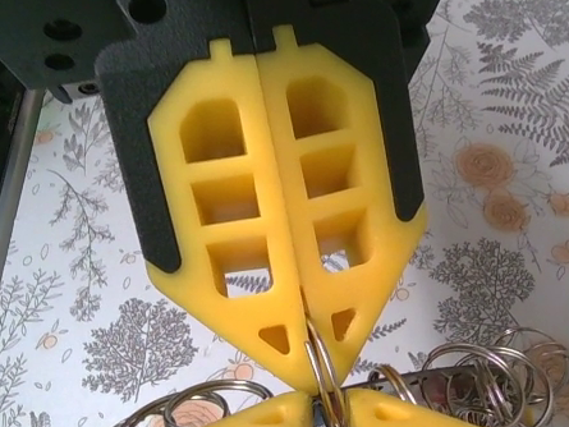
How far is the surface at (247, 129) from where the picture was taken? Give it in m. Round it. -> 0.09 metres
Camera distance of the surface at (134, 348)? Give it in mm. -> 284 millimetres
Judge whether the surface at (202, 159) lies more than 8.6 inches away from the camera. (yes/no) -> No
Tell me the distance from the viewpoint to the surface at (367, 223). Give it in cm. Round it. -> 9 centimetres
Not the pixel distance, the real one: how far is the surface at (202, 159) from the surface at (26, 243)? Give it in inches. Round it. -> 11 inches
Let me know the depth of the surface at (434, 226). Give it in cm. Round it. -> 31 centimetres
